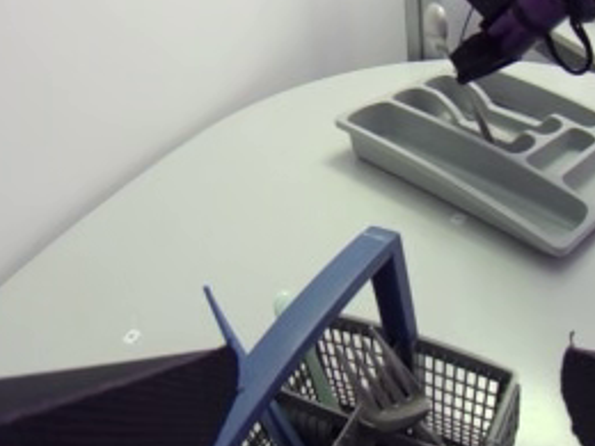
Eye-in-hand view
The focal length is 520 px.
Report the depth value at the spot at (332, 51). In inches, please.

The spot at (332, 51) sits about 44.4 in away.

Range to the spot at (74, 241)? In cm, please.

It's 67.6 cm away.

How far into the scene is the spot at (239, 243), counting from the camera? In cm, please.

It's about 60.2 cm away.

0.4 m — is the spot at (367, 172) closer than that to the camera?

no

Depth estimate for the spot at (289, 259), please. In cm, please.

Somewhere near 56.3 cm.

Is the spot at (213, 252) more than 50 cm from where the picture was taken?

yes

